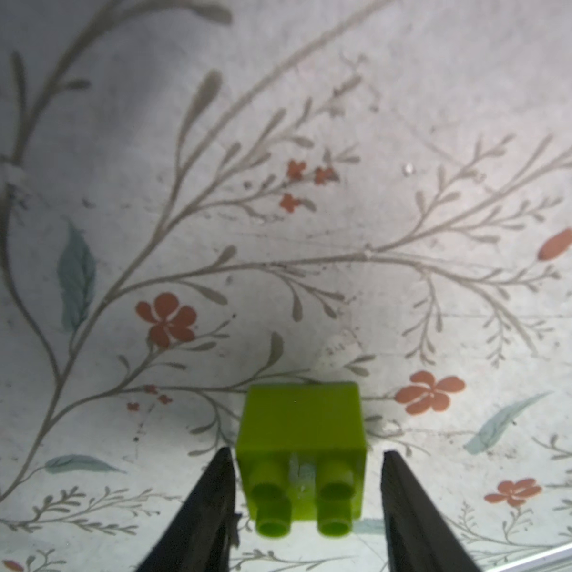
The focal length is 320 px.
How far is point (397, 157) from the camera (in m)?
0.062
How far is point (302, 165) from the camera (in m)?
0.063
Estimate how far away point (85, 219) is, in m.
0.068
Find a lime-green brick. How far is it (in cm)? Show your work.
Position in the image: (300, 451)
Opposite edges: (238, 461), (365, 459)
Span in the image = √((365 - 238)² + (461 - 459)²) = 127 px
Real span ≈ 3.0 cm
Distance from the camera = focal length × real span / span in the image = 320 × 3.0 / 127 = 7.6 cm
